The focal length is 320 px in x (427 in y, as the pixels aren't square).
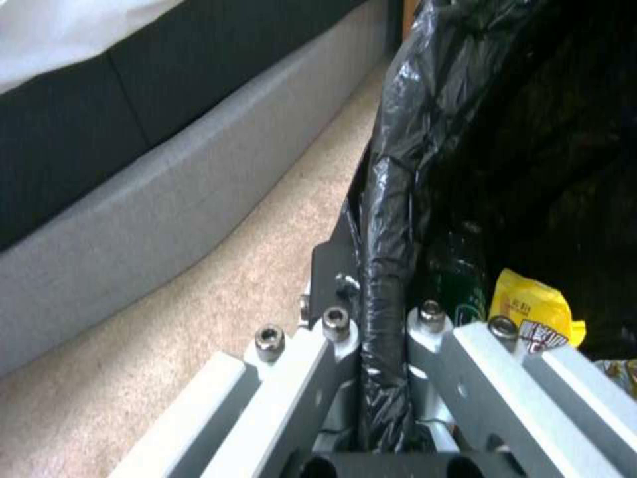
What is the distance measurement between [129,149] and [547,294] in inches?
20.42

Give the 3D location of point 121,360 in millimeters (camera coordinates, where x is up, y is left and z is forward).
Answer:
(-141, 312, 508)

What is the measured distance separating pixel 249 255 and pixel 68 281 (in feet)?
0.90

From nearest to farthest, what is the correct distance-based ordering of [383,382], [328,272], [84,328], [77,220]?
1. [383,382]
2. [328,272]
3. [77,220]
4. [84,328]

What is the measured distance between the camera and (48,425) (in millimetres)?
463

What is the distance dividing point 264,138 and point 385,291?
1.832 ft

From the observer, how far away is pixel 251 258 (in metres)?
0.59

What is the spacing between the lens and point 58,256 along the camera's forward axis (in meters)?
0.45

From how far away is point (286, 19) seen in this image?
578 millimetres

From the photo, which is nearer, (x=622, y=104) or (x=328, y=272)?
(x=328, y=272)

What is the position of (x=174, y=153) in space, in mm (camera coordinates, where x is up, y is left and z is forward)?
(103, 223, 498)

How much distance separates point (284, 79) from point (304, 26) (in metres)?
0.09

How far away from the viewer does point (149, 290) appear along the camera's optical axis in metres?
0.57

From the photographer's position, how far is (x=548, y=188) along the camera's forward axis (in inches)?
8.44

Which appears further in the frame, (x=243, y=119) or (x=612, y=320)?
(x=243, y=119)

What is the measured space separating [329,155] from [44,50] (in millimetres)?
505

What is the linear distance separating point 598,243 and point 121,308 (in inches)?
25.05

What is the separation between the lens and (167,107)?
1.586 feet

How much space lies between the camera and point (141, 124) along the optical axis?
46.8cm

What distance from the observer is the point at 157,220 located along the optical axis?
515 mm

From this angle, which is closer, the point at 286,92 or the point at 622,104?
the point at 622,104

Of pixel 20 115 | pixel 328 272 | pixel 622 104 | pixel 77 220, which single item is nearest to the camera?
pixel 328 272

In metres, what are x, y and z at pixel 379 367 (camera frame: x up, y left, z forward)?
(-0.027, -0.017, 0.092)
